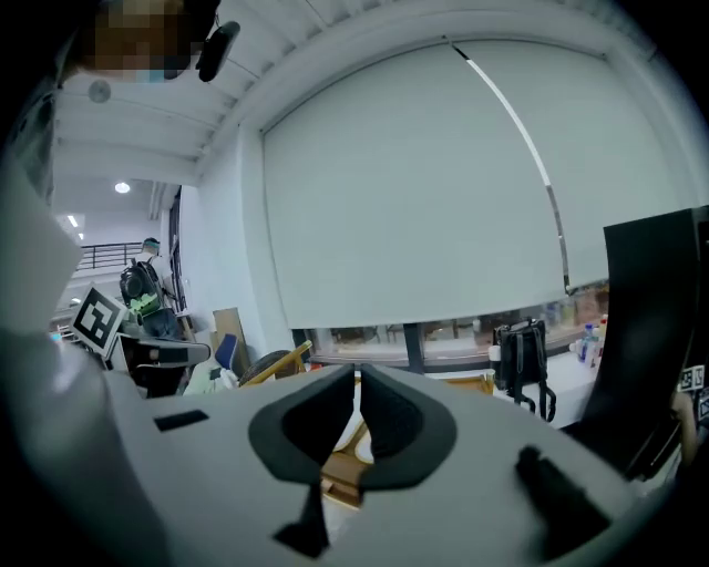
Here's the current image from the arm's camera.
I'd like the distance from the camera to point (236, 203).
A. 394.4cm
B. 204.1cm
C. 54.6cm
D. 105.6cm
D. 105.6cm
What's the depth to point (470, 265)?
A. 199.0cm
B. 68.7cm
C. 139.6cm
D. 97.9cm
B. 68.7cm
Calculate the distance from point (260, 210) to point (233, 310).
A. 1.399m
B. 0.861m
B. 0.861m
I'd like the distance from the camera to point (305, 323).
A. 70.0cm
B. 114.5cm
B. 114.5cm
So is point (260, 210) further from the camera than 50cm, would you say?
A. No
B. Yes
B. Yes
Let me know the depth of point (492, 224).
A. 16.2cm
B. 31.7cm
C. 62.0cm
C. 62.0cm
